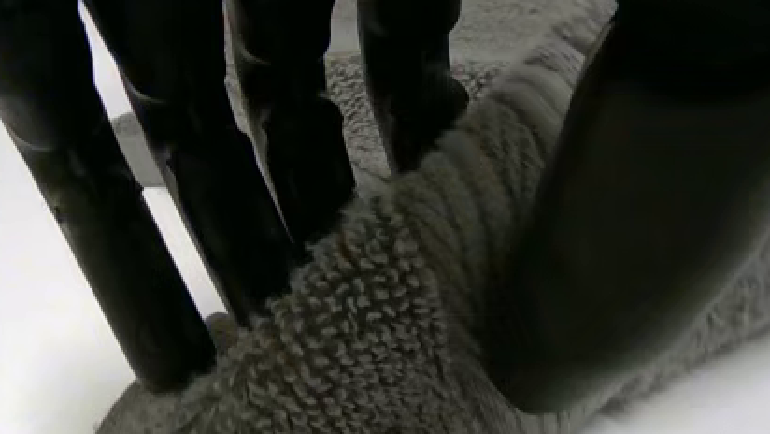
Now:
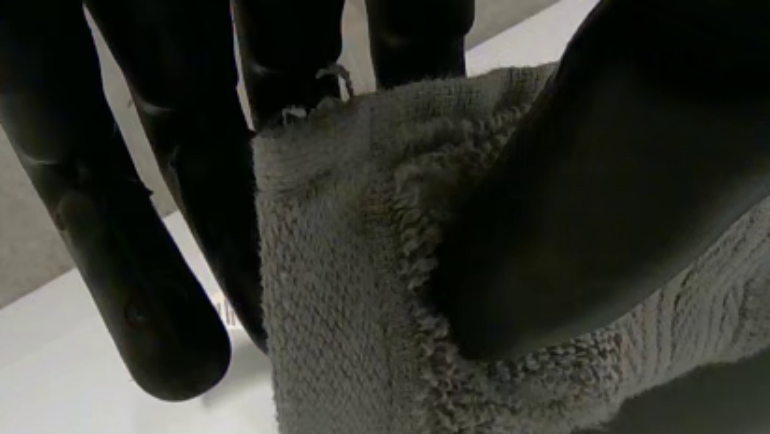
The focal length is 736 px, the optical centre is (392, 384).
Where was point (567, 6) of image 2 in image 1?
out of view
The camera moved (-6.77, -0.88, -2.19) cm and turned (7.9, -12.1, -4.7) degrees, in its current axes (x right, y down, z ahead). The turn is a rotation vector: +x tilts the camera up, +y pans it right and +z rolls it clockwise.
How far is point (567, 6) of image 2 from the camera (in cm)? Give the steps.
Same point in image 1: out of view, so can't triangulate
Depth by eye ≈ 76.8 cm
